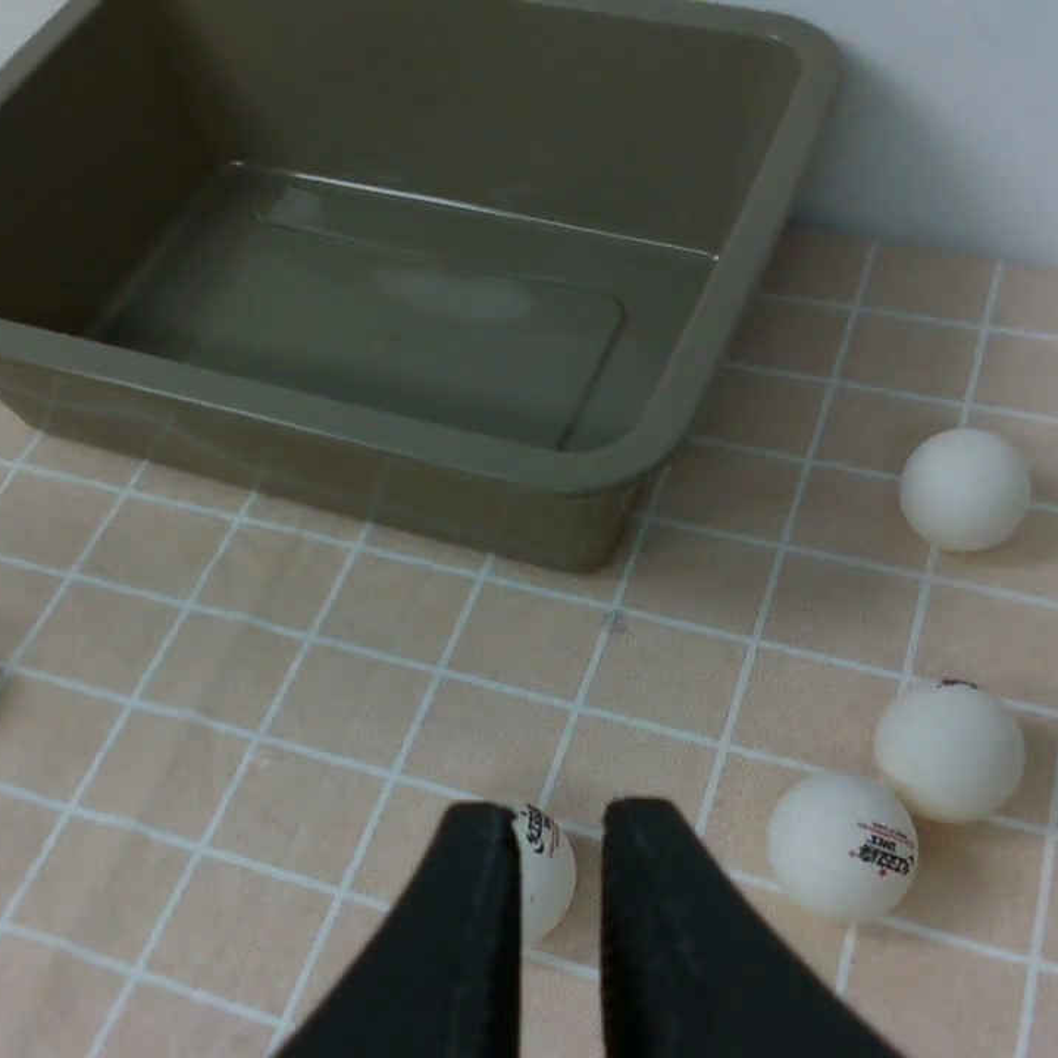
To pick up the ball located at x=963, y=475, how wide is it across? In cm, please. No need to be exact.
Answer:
4 cm
